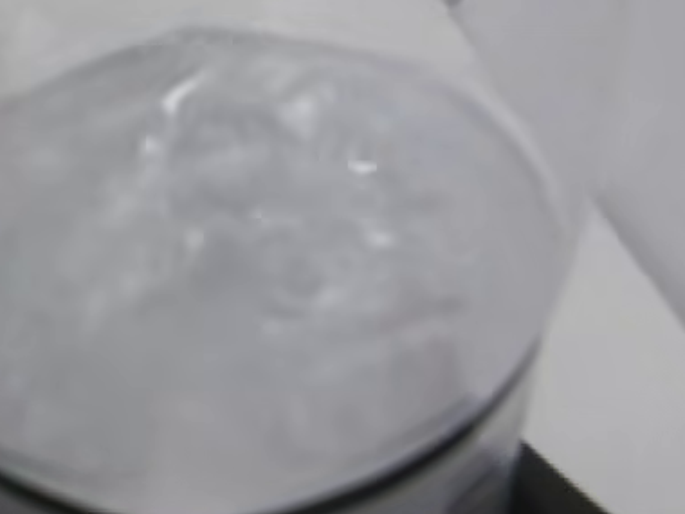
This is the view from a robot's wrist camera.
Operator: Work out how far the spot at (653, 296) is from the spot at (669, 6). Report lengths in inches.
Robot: Around 4.3 inches
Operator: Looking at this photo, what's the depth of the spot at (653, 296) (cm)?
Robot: Around 35.5 centimetres
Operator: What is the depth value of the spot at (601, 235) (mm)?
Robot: Around 364 millimetres
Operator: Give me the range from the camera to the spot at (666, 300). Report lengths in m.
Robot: Around 0.358 metres
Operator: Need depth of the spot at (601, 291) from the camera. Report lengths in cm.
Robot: Around 34.7 centimetres
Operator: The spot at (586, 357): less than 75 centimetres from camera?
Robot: Yes
